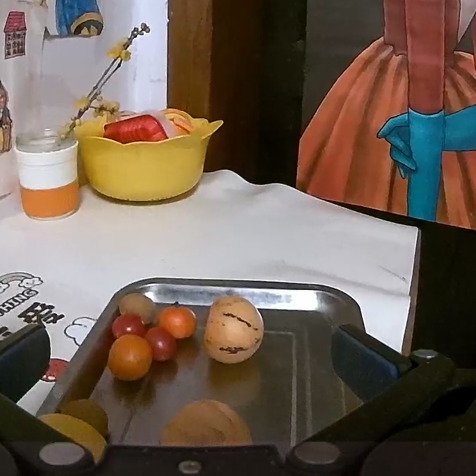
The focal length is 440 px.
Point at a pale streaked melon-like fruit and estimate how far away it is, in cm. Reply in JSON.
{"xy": [234, 328], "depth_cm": 27.9}
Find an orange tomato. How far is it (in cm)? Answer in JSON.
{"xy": [129, 357], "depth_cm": 27.1}
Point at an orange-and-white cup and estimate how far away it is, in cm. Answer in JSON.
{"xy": [46, 184], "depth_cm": 51.4}
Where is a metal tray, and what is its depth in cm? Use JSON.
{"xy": [319, 296], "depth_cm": 34.9}
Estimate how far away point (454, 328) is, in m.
0.827
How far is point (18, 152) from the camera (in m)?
0.501
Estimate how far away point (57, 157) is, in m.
0.505
